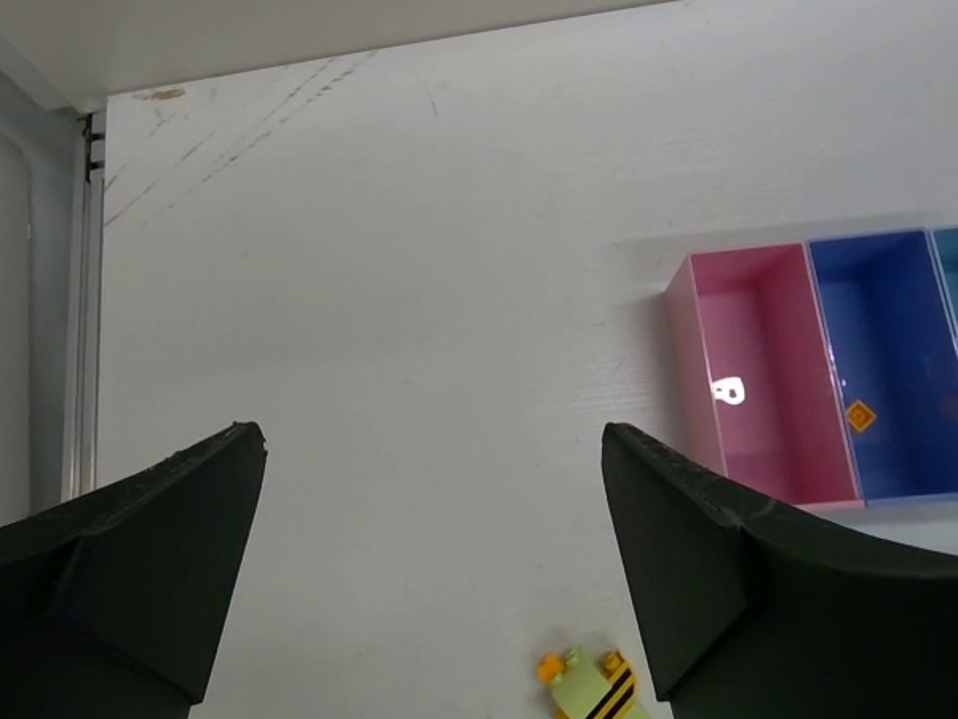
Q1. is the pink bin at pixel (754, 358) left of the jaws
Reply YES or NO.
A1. NO.

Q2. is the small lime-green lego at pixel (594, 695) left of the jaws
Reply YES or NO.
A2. NO.

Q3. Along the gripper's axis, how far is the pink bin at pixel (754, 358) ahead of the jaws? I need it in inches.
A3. 8.0 inches along the approach axis.

